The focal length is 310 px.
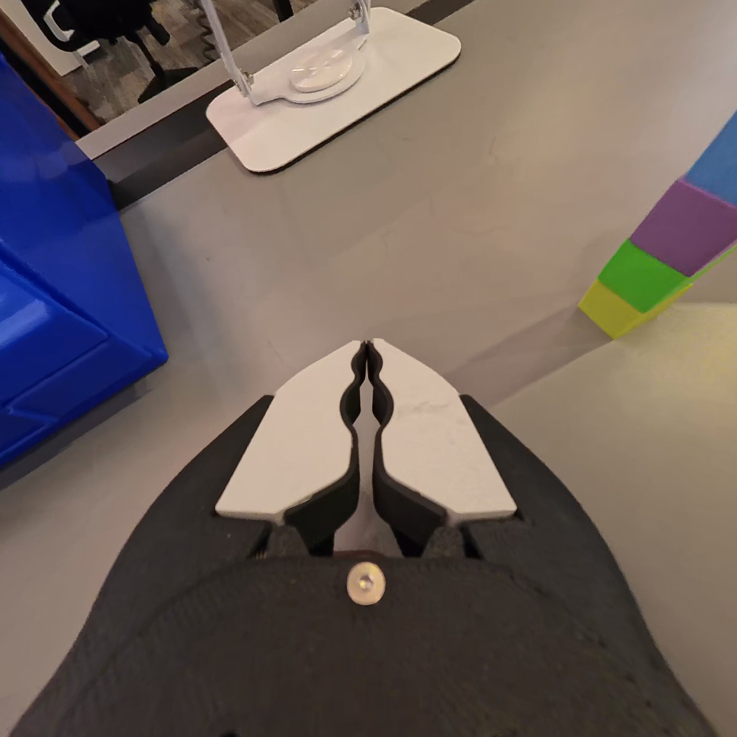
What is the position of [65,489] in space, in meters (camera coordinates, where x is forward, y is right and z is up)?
(0.186, -0.183, -0.073)

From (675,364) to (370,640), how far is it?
0.601 ft

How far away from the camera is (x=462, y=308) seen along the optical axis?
181 mm

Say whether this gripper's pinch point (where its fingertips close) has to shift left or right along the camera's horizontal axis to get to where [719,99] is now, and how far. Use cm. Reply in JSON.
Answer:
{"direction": "right", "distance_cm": 22.8}

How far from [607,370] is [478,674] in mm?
157

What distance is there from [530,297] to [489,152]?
0.127 meters

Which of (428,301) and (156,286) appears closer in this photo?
(428,301)

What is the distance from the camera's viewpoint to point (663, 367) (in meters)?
0.147

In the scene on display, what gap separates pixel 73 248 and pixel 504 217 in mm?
254

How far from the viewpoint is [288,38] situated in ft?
1.183

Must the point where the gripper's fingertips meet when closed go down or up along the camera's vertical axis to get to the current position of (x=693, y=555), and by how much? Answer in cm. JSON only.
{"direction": "down", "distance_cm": 8.3}

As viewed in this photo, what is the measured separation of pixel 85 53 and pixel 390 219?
412.9cm

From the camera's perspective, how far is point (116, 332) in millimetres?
158

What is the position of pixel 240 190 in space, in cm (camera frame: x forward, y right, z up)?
(26.8, -11.1, 15.4)

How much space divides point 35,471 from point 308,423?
22.9cm

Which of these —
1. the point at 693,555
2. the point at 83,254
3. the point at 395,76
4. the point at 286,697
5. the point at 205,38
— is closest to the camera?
the point at 286,697

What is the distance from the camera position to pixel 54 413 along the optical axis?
0.171m

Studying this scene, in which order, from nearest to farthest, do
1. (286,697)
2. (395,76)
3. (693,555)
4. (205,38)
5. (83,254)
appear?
(286,697) < (693,555) < (83,254) < (395,76) < (205,38)

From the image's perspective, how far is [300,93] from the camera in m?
0.292

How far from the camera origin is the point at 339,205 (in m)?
0.235

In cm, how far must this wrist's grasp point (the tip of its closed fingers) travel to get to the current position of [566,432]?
10.2

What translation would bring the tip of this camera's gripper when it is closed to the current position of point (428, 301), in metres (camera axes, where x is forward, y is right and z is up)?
(0.045, 0.037, 0.030)

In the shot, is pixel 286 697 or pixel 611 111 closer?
pixel 286 697

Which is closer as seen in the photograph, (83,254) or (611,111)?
(83,254)

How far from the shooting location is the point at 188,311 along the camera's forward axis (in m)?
0.224

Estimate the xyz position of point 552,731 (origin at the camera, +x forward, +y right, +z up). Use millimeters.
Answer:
(36, 22, -43)

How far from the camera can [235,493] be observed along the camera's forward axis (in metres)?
0.066
